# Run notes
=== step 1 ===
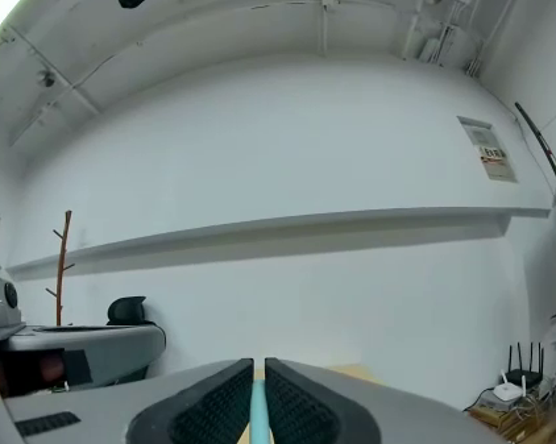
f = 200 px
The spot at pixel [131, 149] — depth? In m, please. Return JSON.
{"estimate_m": 1.305}
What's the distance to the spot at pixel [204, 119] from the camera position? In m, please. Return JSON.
{"estimate_m": 1.313}
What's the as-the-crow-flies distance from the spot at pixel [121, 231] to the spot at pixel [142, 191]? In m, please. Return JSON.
{"estimate_m": 0.287}
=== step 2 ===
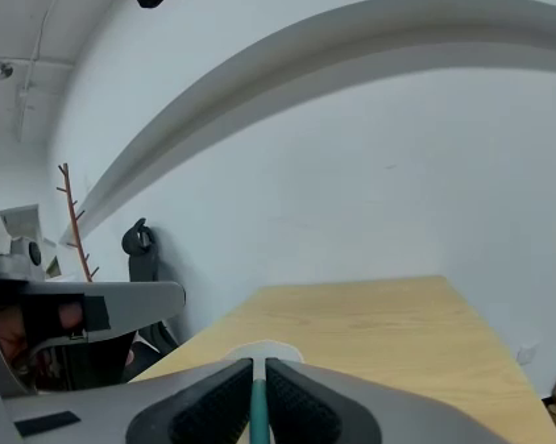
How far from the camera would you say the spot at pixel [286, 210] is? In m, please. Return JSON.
{"estimate_m": 0.678}
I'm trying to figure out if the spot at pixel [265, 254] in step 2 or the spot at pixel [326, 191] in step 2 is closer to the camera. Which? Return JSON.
{"estimate": "spot at pixel [326, 191] in step 2"}
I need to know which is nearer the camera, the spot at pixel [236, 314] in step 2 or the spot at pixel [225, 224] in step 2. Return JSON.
{"estimate": "spot at pixel [236, 314] in step 2"}
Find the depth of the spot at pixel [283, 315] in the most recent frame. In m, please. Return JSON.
{"estimate_m": 0.467}
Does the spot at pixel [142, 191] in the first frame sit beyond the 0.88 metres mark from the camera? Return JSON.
{"estimate": true}
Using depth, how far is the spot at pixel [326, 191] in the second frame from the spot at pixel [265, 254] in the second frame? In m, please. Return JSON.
{"estimate_m": 0.309}
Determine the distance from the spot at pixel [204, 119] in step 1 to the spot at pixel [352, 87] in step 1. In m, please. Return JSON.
{"estimate_m": 1.073}
